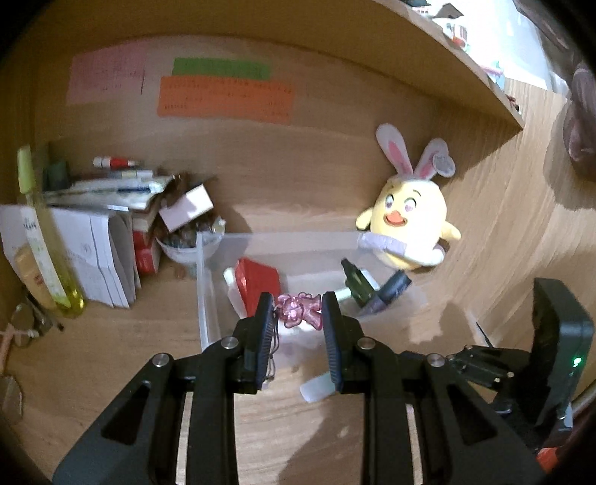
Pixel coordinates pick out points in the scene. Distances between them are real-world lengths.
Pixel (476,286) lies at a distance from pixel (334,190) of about 34.3 centimetres.
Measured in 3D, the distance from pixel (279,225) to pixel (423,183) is 28.3 centimetres.
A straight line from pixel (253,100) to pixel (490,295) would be 52.5 centimetres long.
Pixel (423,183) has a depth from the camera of 36.8 centimetres.
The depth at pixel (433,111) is 38.8 centimetres.
